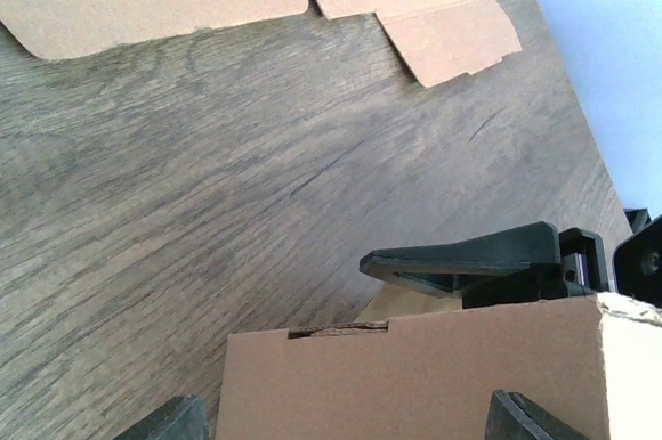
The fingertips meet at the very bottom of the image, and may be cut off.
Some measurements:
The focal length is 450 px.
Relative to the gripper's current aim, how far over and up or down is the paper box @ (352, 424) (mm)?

I'd say 2mm to the right and 32mm down.

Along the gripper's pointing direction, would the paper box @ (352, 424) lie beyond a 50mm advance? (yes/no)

No

